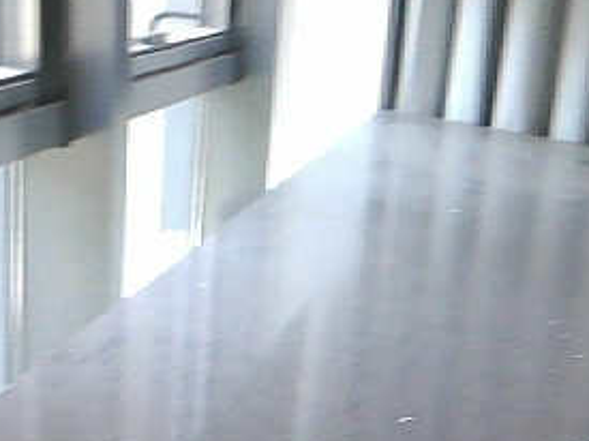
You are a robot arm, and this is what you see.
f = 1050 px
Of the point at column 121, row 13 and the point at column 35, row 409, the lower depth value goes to the point at column 35, row 409.
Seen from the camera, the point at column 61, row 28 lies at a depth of 154 centimeters.
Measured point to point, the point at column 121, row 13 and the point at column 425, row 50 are 91 centimeters apart.
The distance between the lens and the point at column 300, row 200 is 152 centimeters.
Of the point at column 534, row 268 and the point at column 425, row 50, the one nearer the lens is the point at column 534, row 268.
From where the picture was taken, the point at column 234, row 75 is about 228 centimeters away.
